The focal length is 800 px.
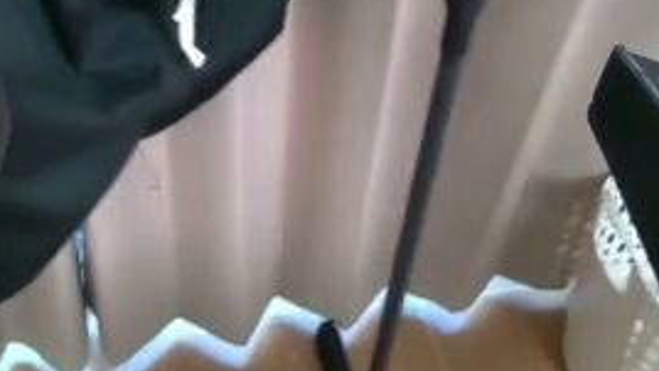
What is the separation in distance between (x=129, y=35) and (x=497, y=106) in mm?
665

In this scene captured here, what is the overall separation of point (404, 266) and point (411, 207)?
0.316ft

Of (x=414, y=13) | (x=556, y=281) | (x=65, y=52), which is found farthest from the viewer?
(x=556, y=281)

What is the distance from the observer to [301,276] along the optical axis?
1.332m

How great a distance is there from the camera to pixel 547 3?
38.75 inches

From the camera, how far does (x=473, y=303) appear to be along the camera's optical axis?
1493 mm

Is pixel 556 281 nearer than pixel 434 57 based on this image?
No

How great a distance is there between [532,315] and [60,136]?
3.732ft

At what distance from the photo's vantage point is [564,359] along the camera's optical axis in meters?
1.403

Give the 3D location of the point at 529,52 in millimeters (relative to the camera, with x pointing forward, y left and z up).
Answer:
(1038, -252, 171)

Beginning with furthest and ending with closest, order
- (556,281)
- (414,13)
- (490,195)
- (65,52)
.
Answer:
(556,281) → (490,195) → (414,13) → (65,52)

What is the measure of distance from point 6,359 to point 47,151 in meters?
0.886

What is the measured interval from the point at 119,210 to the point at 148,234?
91 millimetres

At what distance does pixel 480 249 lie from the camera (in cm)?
132.2

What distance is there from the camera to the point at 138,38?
0.568 m

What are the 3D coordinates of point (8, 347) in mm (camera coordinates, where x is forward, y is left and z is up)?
(1263, 510, -258)

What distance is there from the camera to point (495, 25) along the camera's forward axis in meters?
1.031

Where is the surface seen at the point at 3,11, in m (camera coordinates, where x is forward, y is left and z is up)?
(0.460, 0.195, 0.105)

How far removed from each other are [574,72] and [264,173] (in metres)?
0.433

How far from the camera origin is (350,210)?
1.170m

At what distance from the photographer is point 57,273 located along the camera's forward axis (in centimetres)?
106.5

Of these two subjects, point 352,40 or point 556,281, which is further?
point 556,281

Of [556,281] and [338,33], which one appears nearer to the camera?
[338,33]
